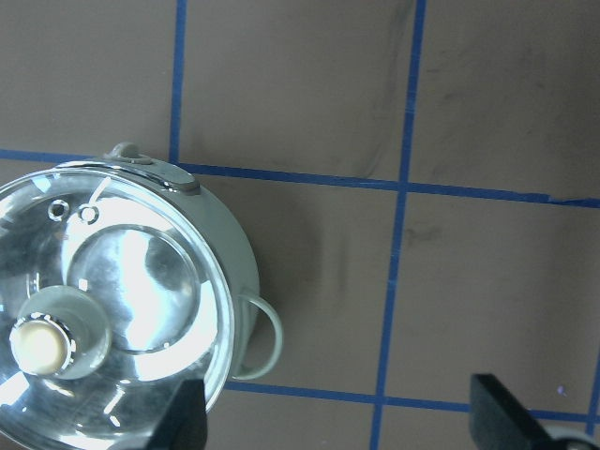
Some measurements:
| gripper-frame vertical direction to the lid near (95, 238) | up |
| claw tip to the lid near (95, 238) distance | 30.2 cm |
